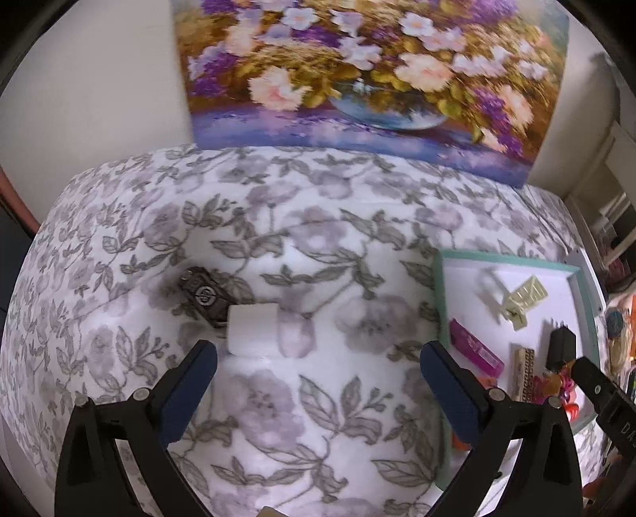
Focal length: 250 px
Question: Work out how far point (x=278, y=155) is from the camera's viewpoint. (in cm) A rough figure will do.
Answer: 33 cm.

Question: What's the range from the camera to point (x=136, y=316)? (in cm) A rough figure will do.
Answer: 21 cm.

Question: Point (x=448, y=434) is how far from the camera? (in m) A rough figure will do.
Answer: 0.14 m.

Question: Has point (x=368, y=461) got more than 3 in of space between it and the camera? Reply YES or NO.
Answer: YES.

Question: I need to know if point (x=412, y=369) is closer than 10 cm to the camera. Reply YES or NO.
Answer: NO.

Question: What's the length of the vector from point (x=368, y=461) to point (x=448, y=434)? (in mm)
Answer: 70 mm.

